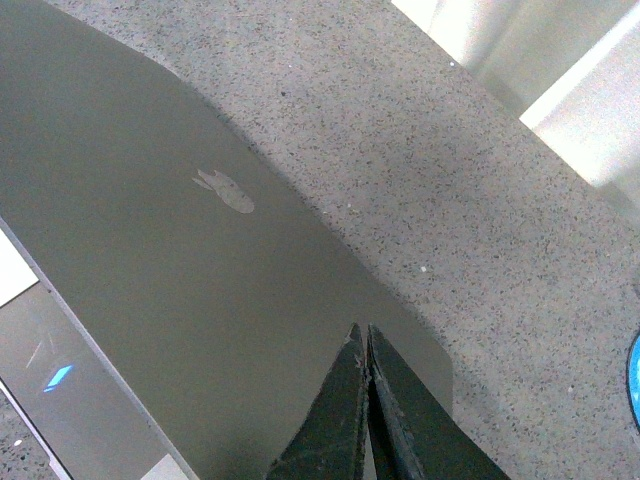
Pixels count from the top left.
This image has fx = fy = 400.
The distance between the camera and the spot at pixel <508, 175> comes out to 34.1 cm.
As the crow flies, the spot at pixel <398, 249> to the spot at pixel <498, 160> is 13.0 cm.
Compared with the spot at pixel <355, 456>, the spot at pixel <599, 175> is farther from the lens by 28.3 cm.
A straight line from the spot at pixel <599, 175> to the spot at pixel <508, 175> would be 8.0 cm long.
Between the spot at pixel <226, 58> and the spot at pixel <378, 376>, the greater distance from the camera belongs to the spot at pixel <226, 58>.
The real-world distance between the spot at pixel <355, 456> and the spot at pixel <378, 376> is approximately 2.0 cm.
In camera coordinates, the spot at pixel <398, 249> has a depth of 30.3 cm.
